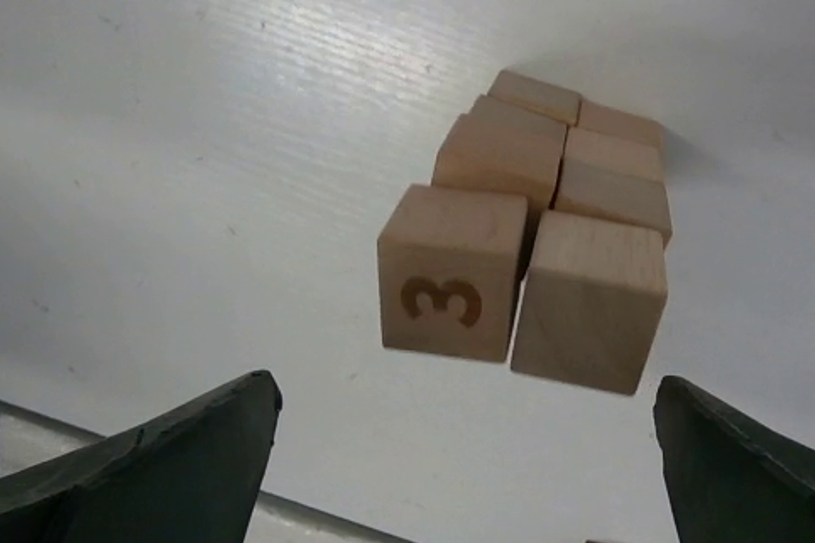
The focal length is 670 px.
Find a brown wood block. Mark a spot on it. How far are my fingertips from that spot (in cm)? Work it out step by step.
Where the fingertips would meet: at (462, 389), depth ~ 14.9 cm
Brown wood block: at (611, 122), depth ~ 22.2 cm
Ahead = object depth - fingertip depth = 22.2 - 14.9 = 7.3 cm
Right of the fingertips ~ 4.7 cm
Down from the fingertips ~ -8.0 cm
Total distance = sqrt(ahead**2 + right**2 + down**2) = sqrt(7.3**2 + 4.7**2 + (-8.0)**2) = 11.8 cm
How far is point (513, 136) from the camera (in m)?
0.180
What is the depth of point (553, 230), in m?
0.153
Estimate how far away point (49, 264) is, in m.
0.318
